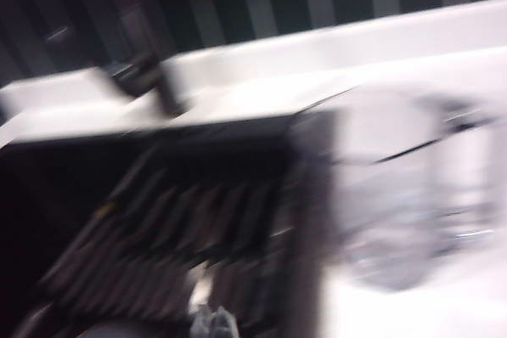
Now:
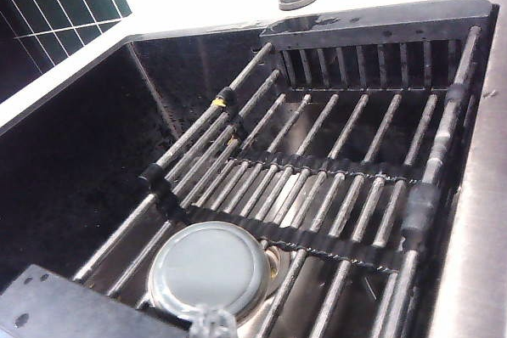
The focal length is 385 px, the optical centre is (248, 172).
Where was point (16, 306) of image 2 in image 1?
out of view
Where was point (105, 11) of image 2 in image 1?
out of view
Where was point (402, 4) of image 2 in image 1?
[249, 120]
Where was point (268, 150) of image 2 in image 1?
[153, 247]
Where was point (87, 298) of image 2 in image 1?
out of view
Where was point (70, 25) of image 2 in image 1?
out of view
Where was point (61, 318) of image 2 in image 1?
out of view
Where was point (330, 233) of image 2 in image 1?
hidden
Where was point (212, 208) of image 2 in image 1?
[104, 310]
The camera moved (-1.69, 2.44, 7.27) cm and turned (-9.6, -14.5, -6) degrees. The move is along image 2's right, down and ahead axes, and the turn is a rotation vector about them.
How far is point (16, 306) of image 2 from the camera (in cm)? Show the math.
Same point in image 1: out of view, so can't triangulate
Estimated depth ≈ 21.3 cm
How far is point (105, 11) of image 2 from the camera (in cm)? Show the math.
Same point in image 1: out of view, so can't triangulate
Estimated depth ≈ 74.6 cm
